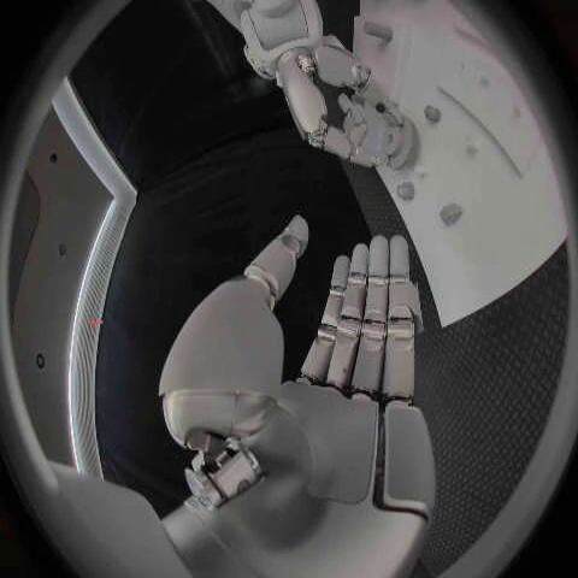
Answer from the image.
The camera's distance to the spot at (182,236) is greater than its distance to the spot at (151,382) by 28 centimeters.
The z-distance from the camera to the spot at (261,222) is 83 centimeters.
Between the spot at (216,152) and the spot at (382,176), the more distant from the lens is the spot at (216,152).
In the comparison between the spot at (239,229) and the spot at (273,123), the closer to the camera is the spot at (239,229).
